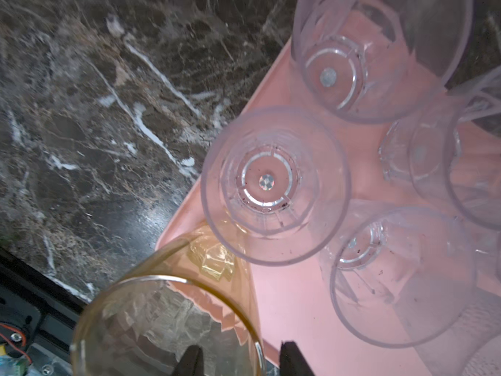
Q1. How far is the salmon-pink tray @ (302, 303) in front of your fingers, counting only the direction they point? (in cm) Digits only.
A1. 12

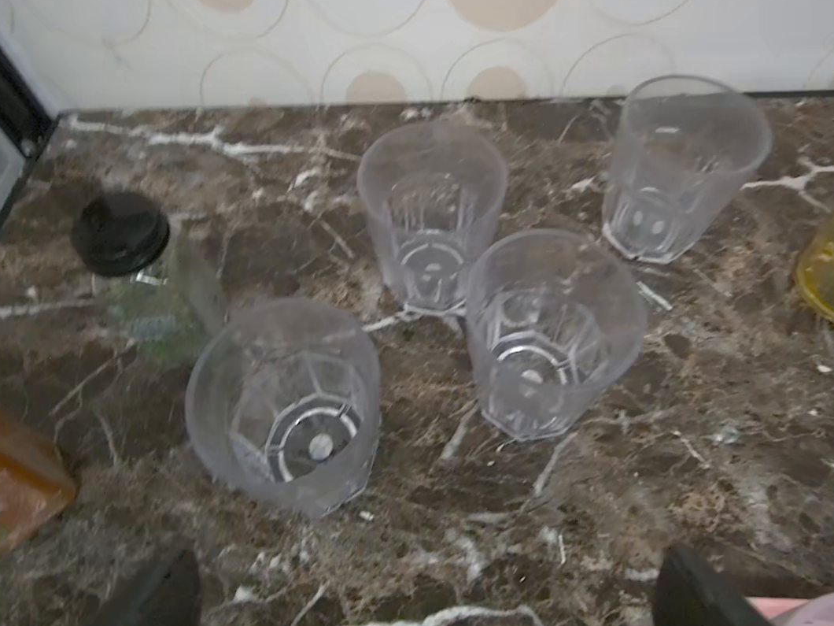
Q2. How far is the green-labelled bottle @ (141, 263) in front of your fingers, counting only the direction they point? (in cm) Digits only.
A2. 18

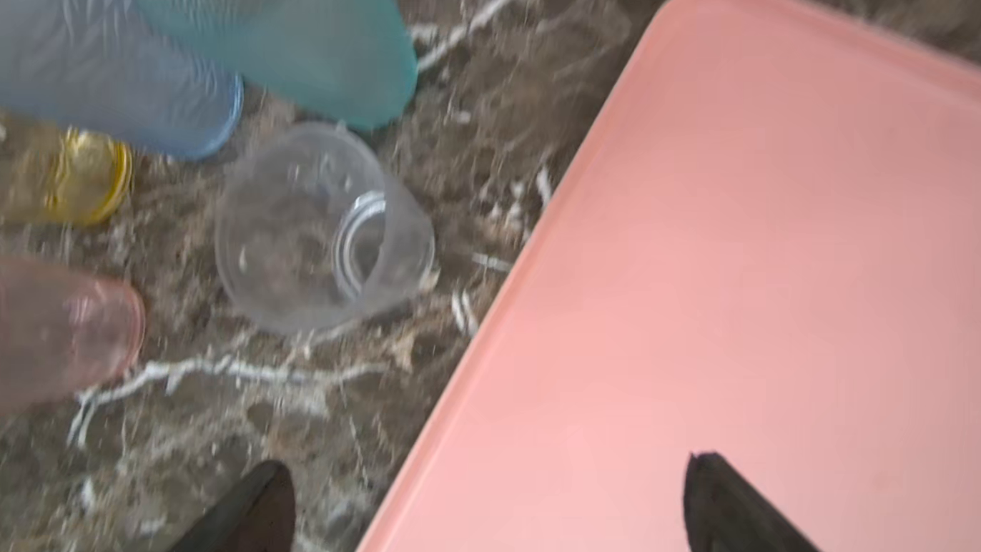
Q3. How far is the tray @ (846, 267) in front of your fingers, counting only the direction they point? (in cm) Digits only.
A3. 11

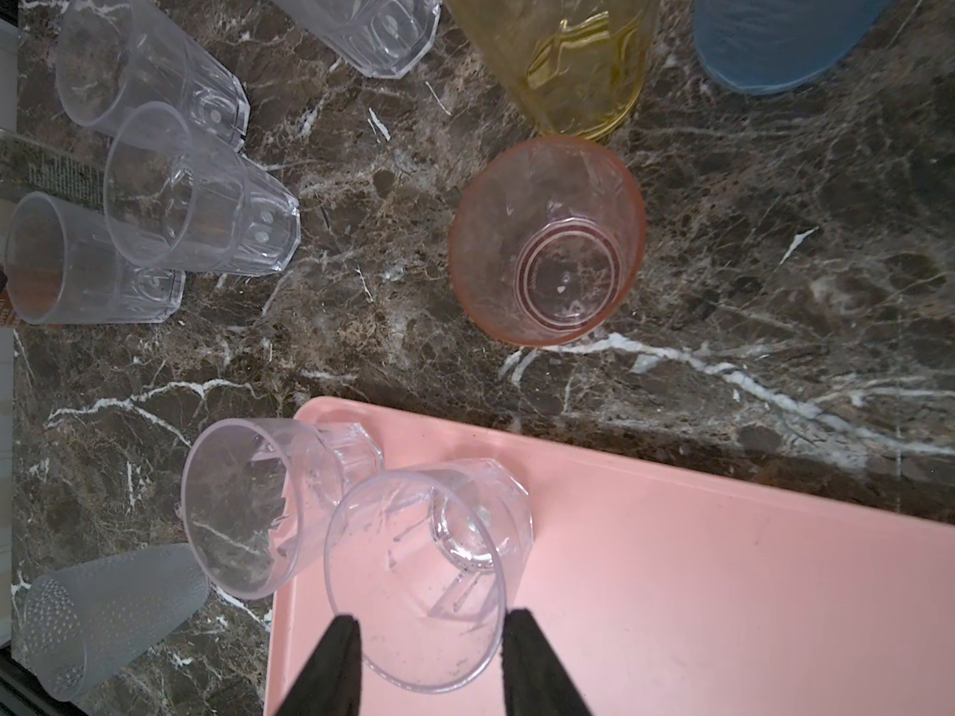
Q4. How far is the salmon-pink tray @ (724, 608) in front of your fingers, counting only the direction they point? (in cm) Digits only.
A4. 8

